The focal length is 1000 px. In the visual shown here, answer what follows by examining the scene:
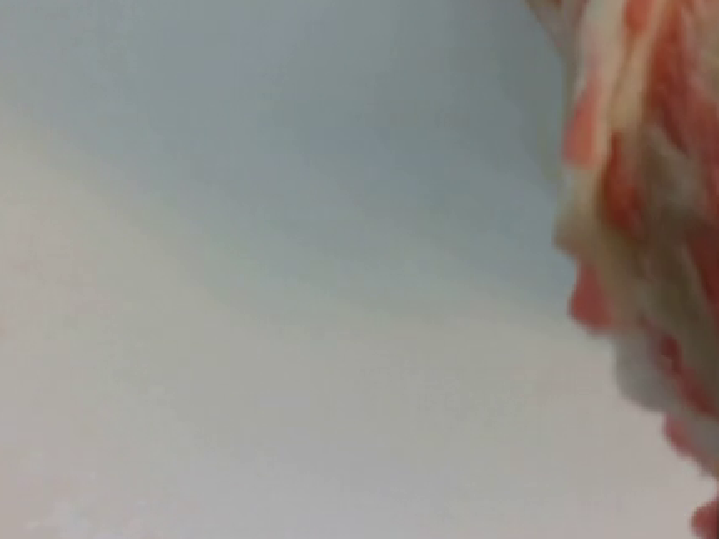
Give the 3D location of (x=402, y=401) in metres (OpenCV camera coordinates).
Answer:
(0.007, 0.022, 0.167)

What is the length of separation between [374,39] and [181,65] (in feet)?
0.10

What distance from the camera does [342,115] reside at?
0.15 metres

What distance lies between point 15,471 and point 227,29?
7.7 cm

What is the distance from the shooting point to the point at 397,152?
0.16 metres

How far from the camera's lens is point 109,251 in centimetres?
15.6

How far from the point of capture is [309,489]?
0.17 metres

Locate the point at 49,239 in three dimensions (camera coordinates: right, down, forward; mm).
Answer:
(-47, -5, 155)

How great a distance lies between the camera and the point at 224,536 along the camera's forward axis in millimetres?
166

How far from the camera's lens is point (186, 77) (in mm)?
152

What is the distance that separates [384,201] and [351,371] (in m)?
0.03

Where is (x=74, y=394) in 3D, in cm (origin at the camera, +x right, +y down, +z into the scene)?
(-4.5, 2.0, 16.2)

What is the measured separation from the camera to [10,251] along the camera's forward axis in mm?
155

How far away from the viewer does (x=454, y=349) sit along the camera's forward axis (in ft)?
0.54

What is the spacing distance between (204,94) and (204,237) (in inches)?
0.86

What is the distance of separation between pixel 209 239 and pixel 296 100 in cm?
2.5

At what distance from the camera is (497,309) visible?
163mm

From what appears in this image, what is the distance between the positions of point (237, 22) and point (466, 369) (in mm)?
66
